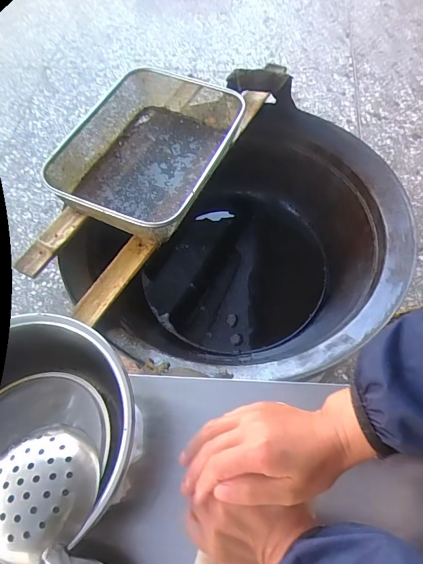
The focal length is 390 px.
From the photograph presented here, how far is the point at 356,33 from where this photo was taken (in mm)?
2042

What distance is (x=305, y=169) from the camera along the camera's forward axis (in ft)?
2.727

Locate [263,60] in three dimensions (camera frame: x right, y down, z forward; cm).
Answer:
(28.0, -119.0, 208.7)

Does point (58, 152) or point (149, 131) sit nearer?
point (58, 152)

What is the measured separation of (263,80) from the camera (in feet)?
2.646

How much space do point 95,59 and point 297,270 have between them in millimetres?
1947

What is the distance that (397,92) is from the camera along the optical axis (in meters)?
1.822

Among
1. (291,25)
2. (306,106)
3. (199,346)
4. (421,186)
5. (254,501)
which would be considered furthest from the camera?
(291,25)

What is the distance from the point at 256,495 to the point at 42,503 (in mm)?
160

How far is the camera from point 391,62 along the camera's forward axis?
1.916 m

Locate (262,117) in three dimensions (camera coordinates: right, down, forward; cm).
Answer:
(11.0, -35.8, 84.5)

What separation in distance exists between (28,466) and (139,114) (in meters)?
0.696

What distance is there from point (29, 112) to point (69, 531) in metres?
2.185

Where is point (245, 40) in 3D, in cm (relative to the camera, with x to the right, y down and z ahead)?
(18.7, -133.4, 214.4)

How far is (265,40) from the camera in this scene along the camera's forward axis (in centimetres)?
211.3

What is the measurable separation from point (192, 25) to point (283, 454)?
254.3 centimetres

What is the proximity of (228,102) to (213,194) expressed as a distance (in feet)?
0.640

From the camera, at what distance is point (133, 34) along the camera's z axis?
7.652ft

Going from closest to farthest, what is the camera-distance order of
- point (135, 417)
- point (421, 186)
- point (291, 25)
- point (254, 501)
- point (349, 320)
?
1. point (254, 501)
2. point (135, 417)
3. point (349, 320)
4. point (421, 186)
5. point (291, 25)

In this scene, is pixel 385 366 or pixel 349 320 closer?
pixel 385 366

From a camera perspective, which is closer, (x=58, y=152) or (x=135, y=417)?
(x=135, y=417)

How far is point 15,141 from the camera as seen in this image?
189.3cm

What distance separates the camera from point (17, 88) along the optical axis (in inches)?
83.59
